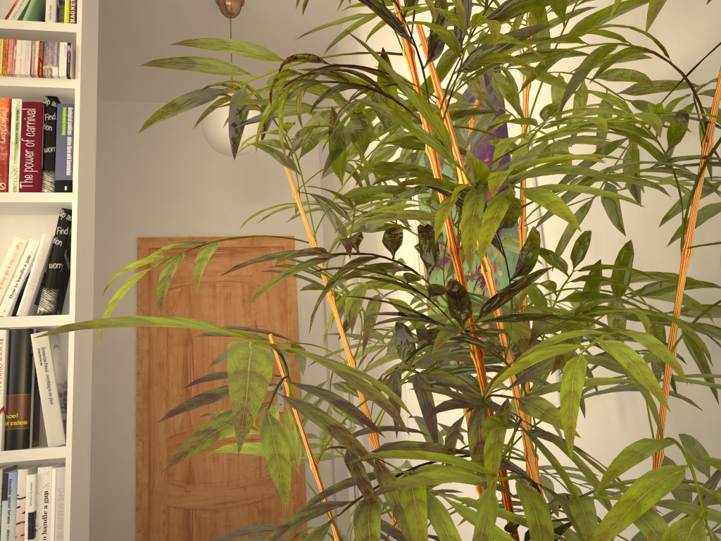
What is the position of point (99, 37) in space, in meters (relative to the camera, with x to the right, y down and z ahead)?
(-1.32, -1.15, 3.16)

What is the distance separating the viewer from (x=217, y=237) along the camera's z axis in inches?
149

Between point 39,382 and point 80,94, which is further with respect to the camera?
point 80,94

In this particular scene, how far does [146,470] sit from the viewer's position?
345 centimetres

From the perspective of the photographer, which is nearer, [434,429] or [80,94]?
[434,429]

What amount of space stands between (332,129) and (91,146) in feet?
5.38

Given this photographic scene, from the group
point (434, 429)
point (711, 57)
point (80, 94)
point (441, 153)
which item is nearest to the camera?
point (441, 153)

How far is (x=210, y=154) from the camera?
3.90 meters

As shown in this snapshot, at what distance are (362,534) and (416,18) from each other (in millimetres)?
1896

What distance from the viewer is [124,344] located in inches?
140

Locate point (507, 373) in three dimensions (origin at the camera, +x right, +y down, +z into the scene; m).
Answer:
(0.10, 0.07, 0.43)

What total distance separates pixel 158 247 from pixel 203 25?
131cm

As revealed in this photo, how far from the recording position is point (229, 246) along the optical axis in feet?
12.4

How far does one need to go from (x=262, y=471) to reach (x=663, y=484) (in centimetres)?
348

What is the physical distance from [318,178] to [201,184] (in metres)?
0.73

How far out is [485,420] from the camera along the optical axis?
486 millimetres

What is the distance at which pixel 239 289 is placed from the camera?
3.78 meters

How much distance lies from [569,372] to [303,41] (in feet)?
10.5

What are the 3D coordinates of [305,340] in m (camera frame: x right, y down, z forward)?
(-0.34, 0.45, 3.79)

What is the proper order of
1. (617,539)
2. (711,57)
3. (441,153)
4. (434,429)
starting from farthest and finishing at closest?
(617,539) > (711,57) > (434,429) > (441,153)

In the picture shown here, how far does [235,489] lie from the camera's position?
3.55 m

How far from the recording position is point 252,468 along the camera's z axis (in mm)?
3598

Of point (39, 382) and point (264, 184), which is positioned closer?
point (39, 382)
